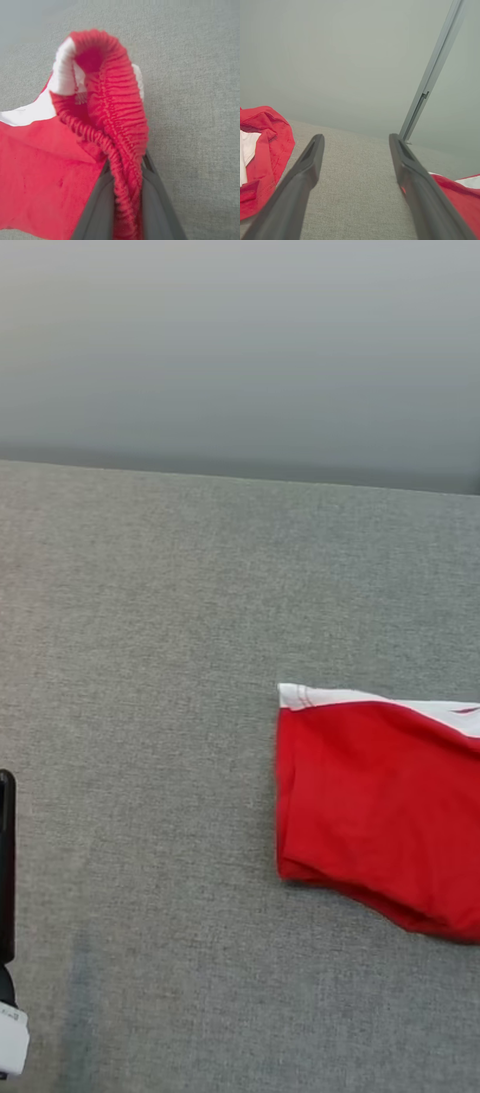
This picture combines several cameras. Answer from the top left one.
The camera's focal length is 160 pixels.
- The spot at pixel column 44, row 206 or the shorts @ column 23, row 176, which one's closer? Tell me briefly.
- The spot at pixel column 44, row 206, by the look of it.
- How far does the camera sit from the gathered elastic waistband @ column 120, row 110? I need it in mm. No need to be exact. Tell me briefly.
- The gathered elastic waistband @ column 120, row 110 sits about 79 mm away.
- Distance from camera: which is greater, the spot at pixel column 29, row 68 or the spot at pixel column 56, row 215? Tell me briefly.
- It would be the spot at pixel column 29, row 68.
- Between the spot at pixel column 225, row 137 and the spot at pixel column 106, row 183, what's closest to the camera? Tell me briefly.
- It's the spot at pixel column 106, row 183.
